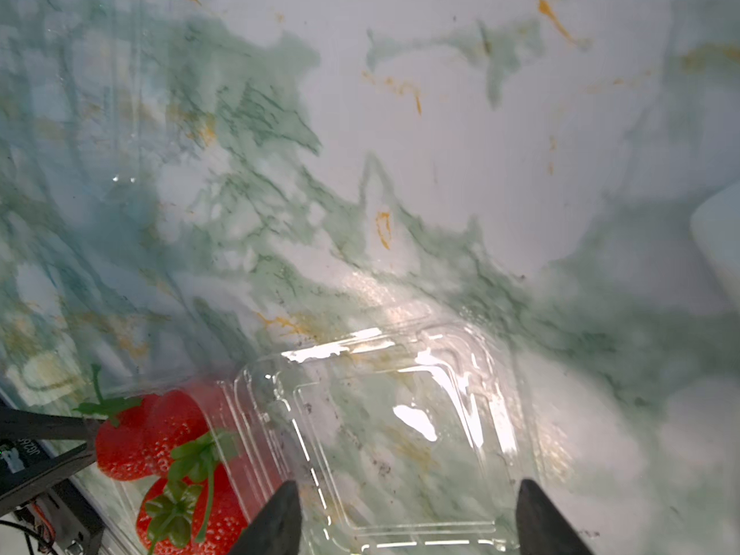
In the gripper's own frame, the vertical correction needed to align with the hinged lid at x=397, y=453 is 1.3 inches down.
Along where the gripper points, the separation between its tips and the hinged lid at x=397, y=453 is 1.7 inches.
